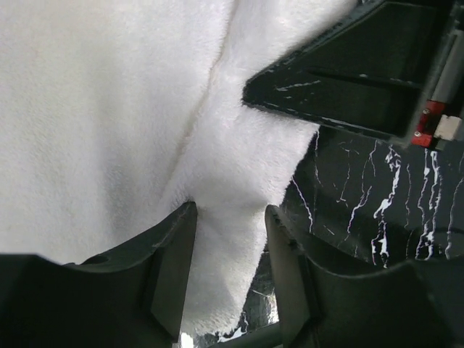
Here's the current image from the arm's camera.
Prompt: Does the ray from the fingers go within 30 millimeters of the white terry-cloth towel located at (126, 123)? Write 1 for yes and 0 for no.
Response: 0

